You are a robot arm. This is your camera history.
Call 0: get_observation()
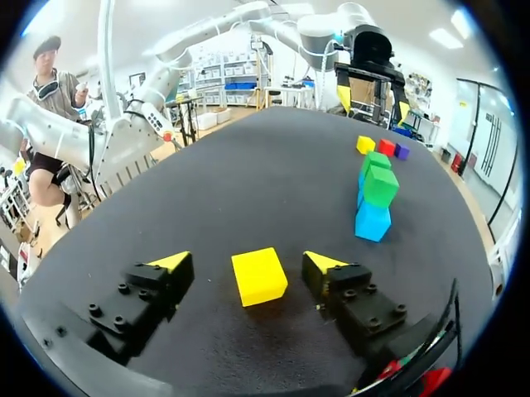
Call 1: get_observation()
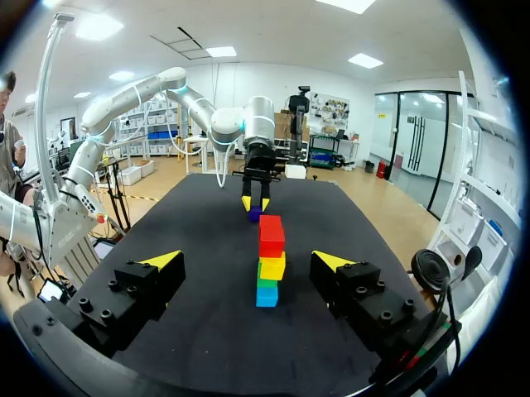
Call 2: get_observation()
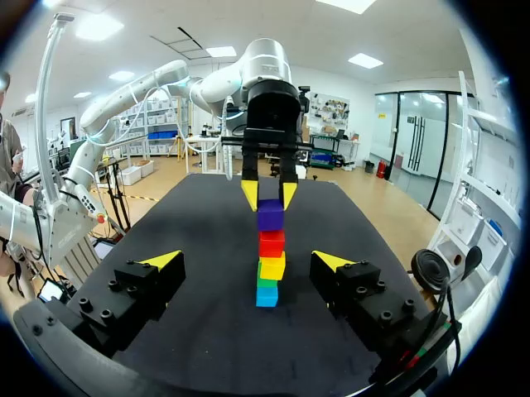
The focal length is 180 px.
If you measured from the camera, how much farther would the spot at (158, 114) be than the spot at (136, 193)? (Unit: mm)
1664 millimetres
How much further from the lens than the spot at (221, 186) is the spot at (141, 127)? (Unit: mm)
3357 millimetres
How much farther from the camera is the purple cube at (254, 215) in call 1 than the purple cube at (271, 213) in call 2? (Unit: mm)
243 millimetres
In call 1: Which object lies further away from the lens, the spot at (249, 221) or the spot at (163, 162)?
the spot at (163, 162)
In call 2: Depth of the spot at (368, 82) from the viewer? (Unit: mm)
3425 millimetres
